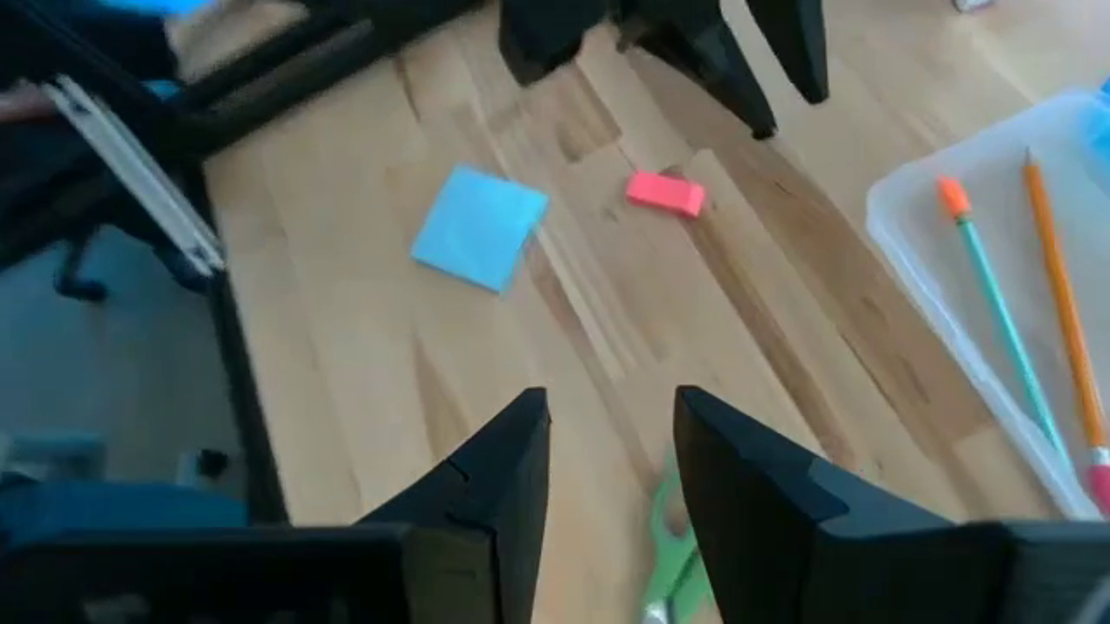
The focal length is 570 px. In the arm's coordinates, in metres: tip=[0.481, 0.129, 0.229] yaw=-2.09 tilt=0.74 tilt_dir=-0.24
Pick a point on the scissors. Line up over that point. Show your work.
Scissors: at (677, 591)
Spot straight below the gripper: (687, 483)
Gap right in the picture ≈ -0.009 m
Gap up in the picture ≈ -0.056 m
Picture right, in the arm's axes = (cos(yaw), sin(yaw)) = (cos(-2.09), sin(-2.09)) = (-0.496, -0.868)
Picture up, in the arm's axes = (-sin(yaw), cos(yaw)) = (0.868, -0.496)
Move = gap right · picture right + gap up · picture up = -0.009 · (-0.496, -0.868) + (-0.056) · (0.868, -0.496) = (-0.044, 0.036) m
New position = tip + move = (0.481, 0.129) + (-0.044, 0.036) = (0.437, 0.165) m
Distance to move = √((-0.044)² + 0.036²) = 0.057 m
Lined up before moving (within 0.02 m)? 0.057 ≥ 0.02, so no
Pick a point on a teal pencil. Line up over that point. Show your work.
Teal pencil: at (949, 188)
Spot straight below the gripper: (687, 483)
Gap right in the picture ≈ 0.163 m
Gap up in the picture ≈ 0.164 m
Picture right, in the arm's axes = (cos(yaw), sin(yaw)) = (cos(-2.09), sin(-2.09)) = (-0.496, -0.868)
Picture up, in the arm's axes = (-sin(yaw), cos(yaw)) = (0.868, -0.496)
Move = gap right · picture right + gap up · picture up = 0.163 · (-0.496, -0.868) + 0.164 · (0.868, -0.496) = (0.062, -0.223) m
New position = tip + move = (0.481, 0.129) + (0.062, -0.223) = (0.543, -0.094) m
Distance to move = √(0.062² + (-0.223)²) = 0.231 m
Lined up before moving (within 0.02 m)? 0.231 ≥ 0.02, so no
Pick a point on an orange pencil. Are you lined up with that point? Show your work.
Orange pencil: at (1034, 181)
Spot straight below the gripper: (687, 483)
Gap right in the picture ≈ 0.209 m
Gap up in the picture ≈ 0.163 m
Picture right, in the arm's axes = (cos(yaw), sin(yaw)) = (cos(-2.09), sin(-2.09)) = (-0.496, -0.868)
Picture up, in the arm's axes = (-sin(yaw), cos(yaw)) = (0.868, -0.496)
Move = gap right · picture right + gap up · picture up = 0.209 · (-0.496, -0.868) + 0.163 · (0.868, -0.496) = (0.038, -0.262) m
New position = tip + move = (0.481, 0.129) + (0.038, -0.262) = (0.519, -0.133) m
Distance to move = √(0.038² + (-0.262)²) = 0.265 m
Lined up (within 0.02 m)? 0.265 ≥ 0.02, so no
